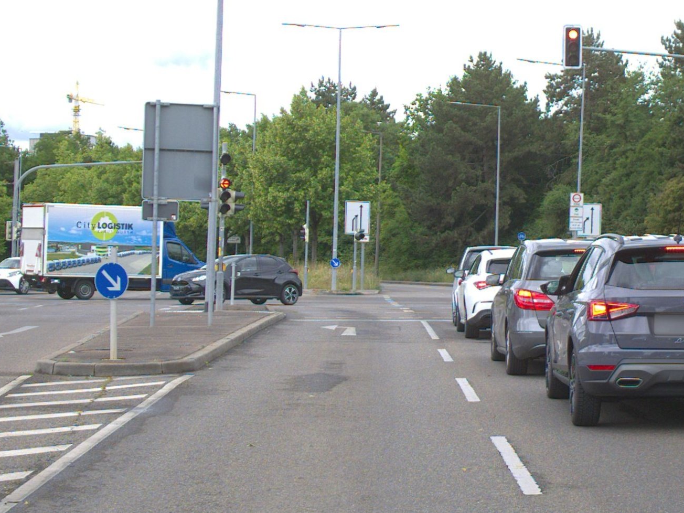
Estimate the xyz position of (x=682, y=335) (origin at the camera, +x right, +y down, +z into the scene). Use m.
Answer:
(2.59, 0.60, 13.62)

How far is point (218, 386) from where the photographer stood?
1834 centimetres

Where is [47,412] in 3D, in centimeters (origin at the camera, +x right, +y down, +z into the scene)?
(-252, 133, 1552)

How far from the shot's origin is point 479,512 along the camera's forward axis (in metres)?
9.98

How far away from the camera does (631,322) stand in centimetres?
1369

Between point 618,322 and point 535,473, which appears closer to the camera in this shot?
point 535,473

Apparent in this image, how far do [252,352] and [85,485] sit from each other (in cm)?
1367

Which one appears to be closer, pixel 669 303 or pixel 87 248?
pixel 669 303

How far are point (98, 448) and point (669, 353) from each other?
4.32 m

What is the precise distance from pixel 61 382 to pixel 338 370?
145 inches

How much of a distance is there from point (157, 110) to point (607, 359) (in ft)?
56.0

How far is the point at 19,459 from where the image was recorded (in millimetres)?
12245

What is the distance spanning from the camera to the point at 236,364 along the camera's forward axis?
22.1 metres

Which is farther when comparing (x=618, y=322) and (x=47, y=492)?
(x=618, y=322)

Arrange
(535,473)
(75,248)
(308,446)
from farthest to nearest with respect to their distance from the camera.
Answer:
(75,248) → (308,446) → (535,473)

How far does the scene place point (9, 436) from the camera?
13517 mm

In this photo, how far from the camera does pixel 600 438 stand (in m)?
13.7

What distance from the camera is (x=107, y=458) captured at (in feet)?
40.3

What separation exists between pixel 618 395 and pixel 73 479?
175 inches

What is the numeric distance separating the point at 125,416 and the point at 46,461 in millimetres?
3144

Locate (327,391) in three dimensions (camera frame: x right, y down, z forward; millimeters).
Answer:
(-148, 1336, 17892)

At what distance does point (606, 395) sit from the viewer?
13.7 meters

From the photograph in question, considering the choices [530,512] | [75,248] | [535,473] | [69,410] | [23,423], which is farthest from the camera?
[75,248]
